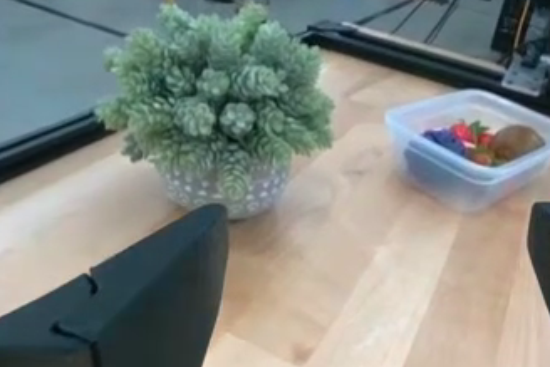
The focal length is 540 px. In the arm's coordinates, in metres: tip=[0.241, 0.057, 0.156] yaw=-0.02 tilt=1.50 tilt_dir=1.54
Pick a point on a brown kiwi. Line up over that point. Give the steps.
Brown kiwi: at (518, 139)
Where the gripper would land: below the image
Offset right in the image ≈ 0.182 m
Offset up in the image ≈ 0.370 m
Image right, in the arm's axes = (cos(yaw), sin(yaw)) = (cos(-0.02), sin(-0.02)) = (1.000, -0.020)
Image up, in the arm's axes = (-sin(yaw), cos(yaw)) = (0.020, 1.000)
Move = offset right * image right + offset up * image up = 0.182 * (1.000, -0.020) + 0.370 * (0.020, 1.000) = (0.189, 0.366) m
Target = tip + move = (0.241, 0.057) + (0.189, 0.366) = (0.430, 0.423) m
Distance to move = sqrt(0.189^2 + 0.366^2) = 0.412 m
Already lined up (within 0.02 m)? 0.412 >= 0.02, so no
